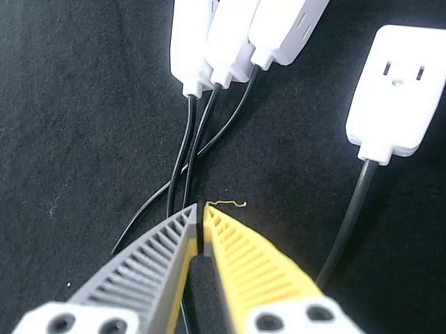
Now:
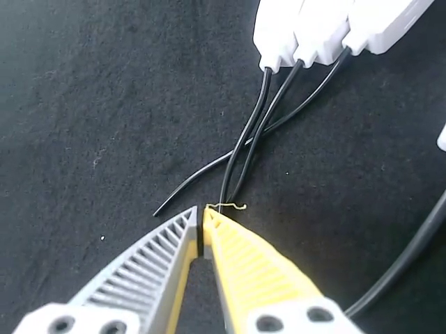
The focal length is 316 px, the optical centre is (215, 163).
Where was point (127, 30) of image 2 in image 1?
[64, 78]
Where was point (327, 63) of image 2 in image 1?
[243, 81]
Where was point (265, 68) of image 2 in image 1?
[188, 95]
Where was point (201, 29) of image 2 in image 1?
[131, 67]
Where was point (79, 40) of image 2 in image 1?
[22, 95]
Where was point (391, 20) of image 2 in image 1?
[284, 36]
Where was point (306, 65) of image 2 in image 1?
[224, 87]
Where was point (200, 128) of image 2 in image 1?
[143, 160]
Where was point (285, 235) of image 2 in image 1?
hidden
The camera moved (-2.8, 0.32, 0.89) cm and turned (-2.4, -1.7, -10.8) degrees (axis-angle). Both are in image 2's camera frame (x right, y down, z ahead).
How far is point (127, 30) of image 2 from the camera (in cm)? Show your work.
Same point in image 1: (64, 78)
Lens distortion: small
Corrected for the turn = (64, 78) rotated by (2.4, 1.7, 10.8) degrees = (93, 39)
Disparity in x = 93 - 127 = -34 px
Pixels from centre = 93 - 215 = -122 px
Depth = (focal length * move right - pixels from centre * move ahead) / disparity = (316 * (-2.8) - (-122) * 0.89) / (-34) = (-884.8 - (-108.58)) / (-34) = -776.22 / (-34) = 22.8 cm
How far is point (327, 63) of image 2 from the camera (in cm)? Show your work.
Same point in image 1: (243, 81)
Lens distortion: small
Corrected for the turn = (243, 81) rotated by (2.4, 1.7, 10.8) degrees = (269, 74)
Disparity in x = 269 - 327 = -58 px
Pixels from centre = 269 - 215 = 54 px
Depth = (focal length * move right - pixels from centre * move ahead) / disparity = (316 * (-2.8) - 54 * 0.89) / (-58) = (-884.8 - 48.06) / (-58) = -932.86 / (-58) = 16.1 cm
